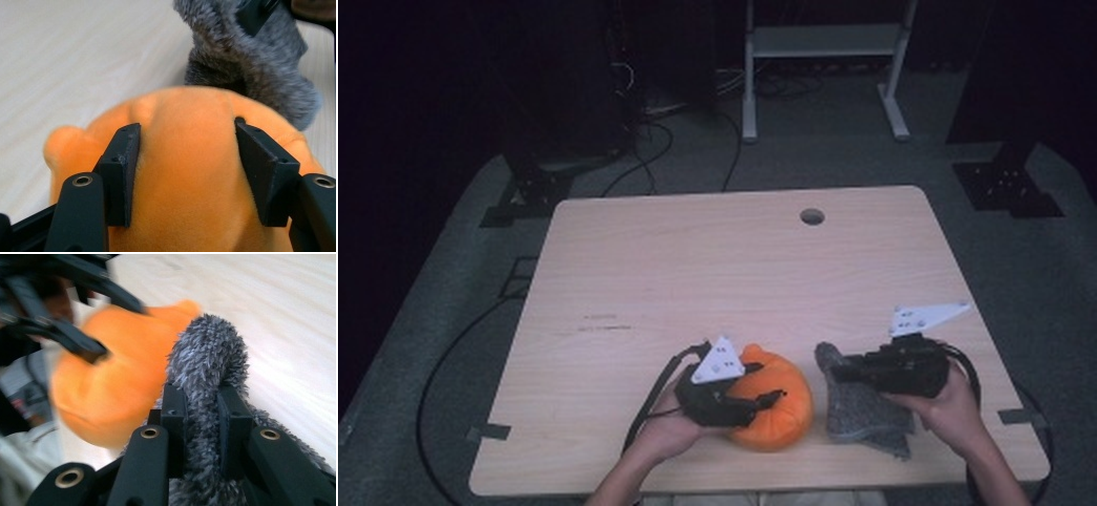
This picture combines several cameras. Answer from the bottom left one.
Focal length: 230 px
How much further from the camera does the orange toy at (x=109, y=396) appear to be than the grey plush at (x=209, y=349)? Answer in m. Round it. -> 0.06 metres
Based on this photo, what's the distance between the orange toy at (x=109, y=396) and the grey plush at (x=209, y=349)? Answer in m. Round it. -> 0.08 metres
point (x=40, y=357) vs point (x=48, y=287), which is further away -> Point (x=40, y=357)
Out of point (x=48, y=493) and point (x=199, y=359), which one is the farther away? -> Point (x=199, y=359)
